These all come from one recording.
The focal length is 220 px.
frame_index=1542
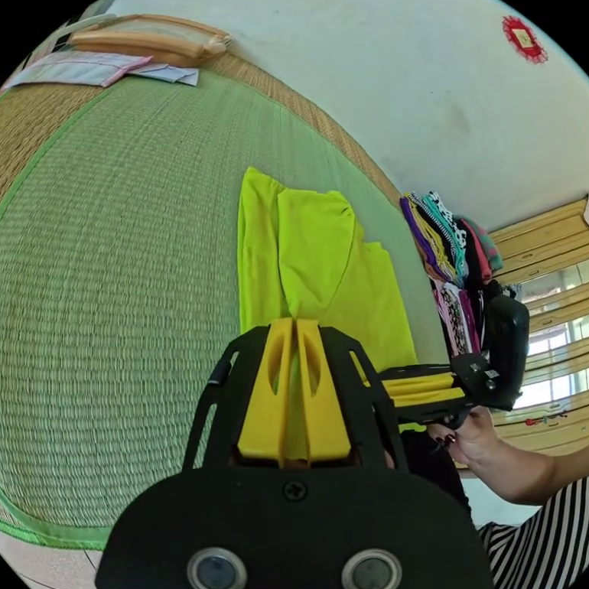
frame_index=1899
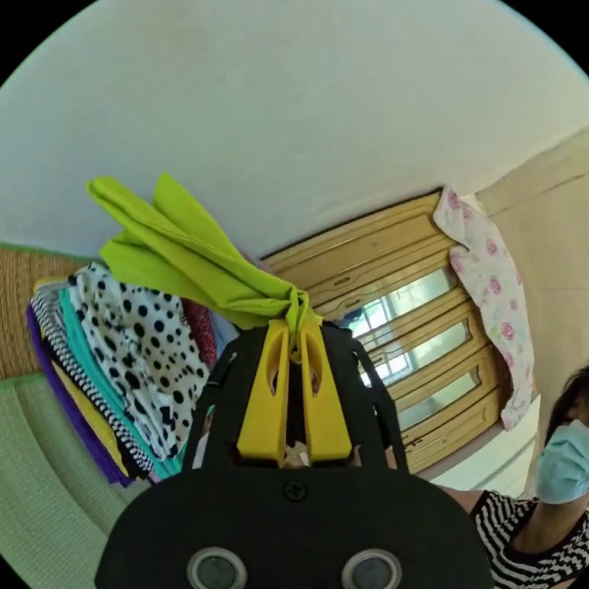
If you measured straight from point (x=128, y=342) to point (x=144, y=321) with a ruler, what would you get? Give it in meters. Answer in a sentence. It comes to 0.103 m.
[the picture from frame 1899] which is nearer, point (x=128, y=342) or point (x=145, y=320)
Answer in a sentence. That's point (x=128, y=342).
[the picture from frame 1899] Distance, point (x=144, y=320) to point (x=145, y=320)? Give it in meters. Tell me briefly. Estimated: 0.006 m.
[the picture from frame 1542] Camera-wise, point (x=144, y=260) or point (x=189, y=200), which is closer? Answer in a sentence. It's point (x=144, y=260).
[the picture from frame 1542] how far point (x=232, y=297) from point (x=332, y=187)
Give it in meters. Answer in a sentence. My estimate is 0.382 m.
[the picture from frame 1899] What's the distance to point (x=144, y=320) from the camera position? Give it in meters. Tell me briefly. Estimated at 0.564 m.
